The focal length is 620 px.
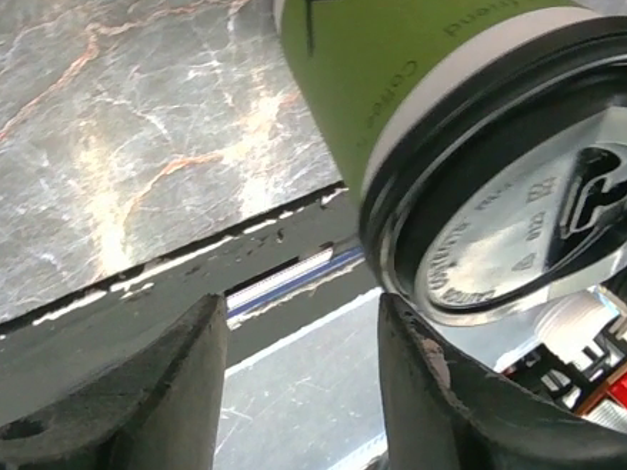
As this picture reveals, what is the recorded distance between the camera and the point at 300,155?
0.918 ft

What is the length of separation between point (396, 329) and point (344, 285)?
275 millimetres

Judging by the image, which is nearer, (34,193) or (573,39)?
(573,39)

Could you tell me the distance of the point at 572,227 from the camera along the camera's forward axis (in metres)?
0.15

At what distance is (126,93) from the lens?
0.657 feet

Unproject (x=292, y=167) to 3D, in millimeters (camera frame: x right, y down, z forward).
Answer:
(-10, -31, 282)

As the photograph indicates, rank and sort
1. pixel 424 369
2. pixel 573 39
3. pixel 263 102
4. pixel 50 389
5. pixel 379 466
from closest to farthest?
pixel 424 369 → pixel 573 39 → pixel 263 102 → pixel 50 389 → pixel 379 466

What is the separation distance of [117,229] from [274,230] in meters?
0.09

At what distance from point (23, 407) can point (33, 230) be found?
0.11 metres

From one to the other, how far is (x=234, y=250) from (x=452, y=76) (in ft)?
0.61

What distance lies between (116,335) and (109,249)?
0.06 meters

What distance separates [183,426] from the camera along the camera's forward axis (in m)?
0.10

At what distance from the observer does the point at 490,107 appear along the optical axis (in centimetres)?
12.3

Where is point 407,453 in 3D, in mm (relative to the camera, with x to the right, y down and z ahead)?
(16, 37, 106)

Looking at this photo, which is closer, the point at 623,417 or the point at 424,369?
the point at 424,369

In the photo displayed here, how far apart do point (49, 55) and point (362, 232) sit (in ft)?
0.35

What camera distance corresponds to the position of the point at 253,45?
0.22 meters

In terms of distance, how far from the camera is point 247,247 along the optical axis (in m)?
0.30

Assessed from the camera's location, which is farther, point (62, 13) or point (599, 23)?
point (62, 13)

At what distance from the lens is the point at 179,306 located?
11.96 inches

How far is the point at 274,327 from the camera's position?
372 mm

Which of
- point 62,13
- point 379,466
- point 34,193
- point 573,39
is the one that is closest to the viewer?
point 573,39

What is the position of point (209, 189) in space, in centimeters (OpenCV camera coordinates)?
(-4.4, -1.9, 25.7)
